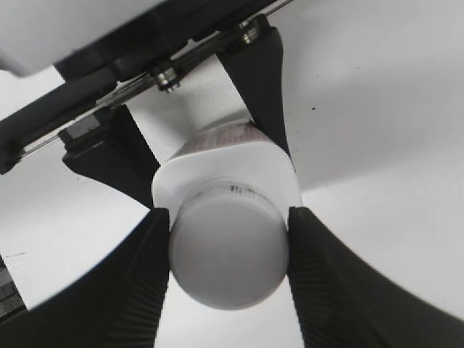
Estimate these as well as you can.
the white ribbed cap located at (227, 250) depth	10.1 centimetres
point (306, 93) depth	20.4 centimetres
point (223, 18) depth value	12.4 centimetres
